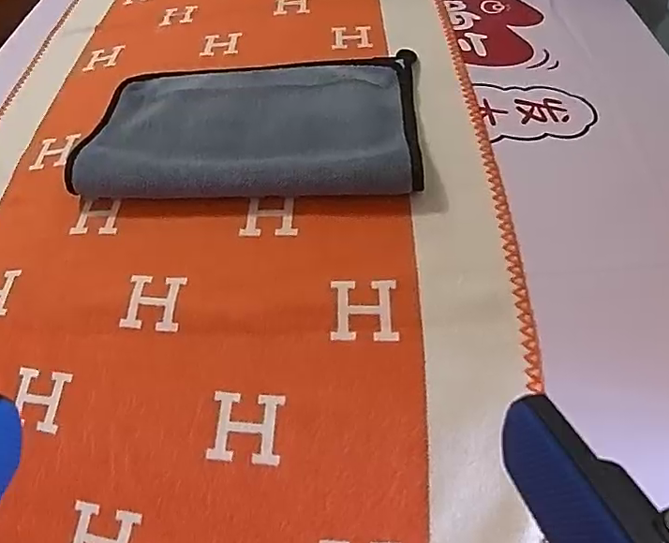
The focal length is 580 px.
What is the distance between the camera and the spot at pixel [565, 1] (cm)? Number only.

63

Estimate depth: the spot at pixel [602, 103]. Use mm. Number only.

498

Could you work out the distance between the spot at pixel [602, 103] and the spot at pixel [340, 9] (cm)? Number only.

32

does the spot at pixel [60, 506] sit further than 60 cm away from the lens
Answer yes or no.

no

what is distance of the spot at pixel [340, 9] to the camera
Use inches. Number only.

25

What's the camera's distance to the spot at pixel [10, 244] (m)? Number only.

0.44

